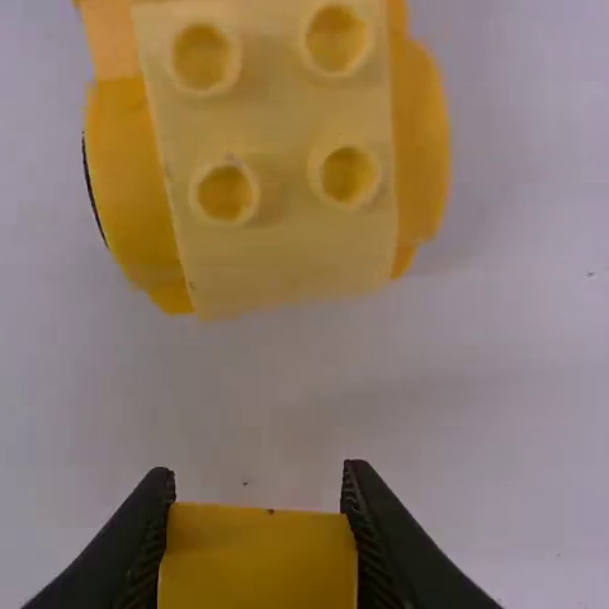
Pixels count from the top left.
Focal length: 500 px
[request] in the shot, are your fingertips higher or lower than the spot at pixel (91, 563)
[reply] In the shot, the fingertips appear higher than the spot at pixel (91, 563).
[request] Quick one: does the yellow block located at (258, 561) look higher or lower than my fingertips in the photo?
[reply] In the photo, the yellow block located at (258, 561) appears lower than the fingertips.
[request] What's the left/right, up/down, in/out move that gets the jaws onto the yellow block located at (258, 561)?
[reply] Looks like 0.0 in left, 0.0 in down and 0.6 in back.
